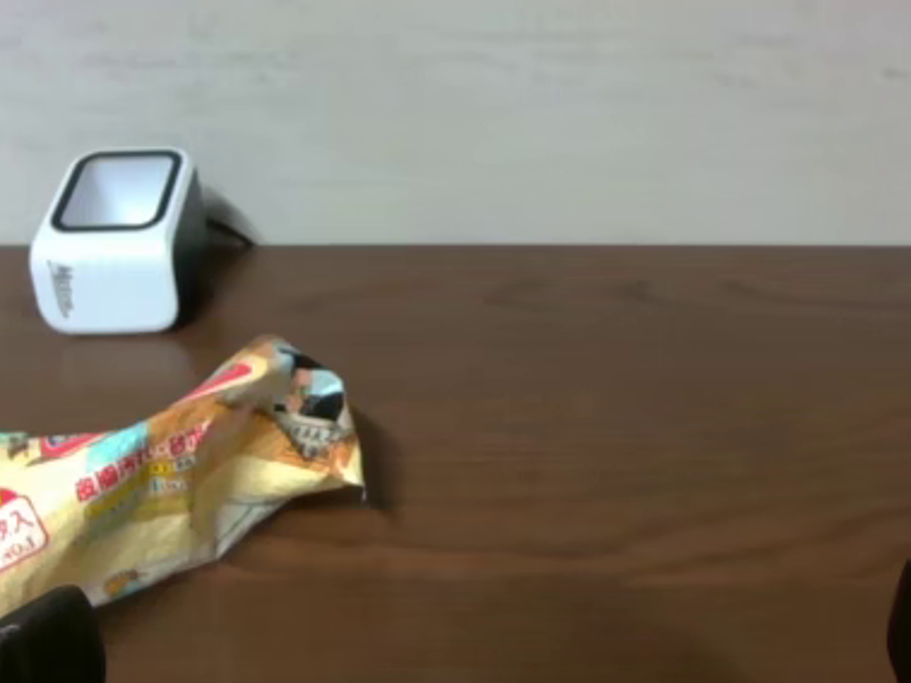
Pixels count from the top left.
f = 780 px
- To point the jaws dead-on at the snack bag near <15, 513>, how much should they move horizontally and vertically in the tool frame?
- 15.2 centimetres to the left and 8.0 centimetres down
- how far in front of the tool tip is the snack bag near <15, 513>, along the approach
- about 13.8 centimetres
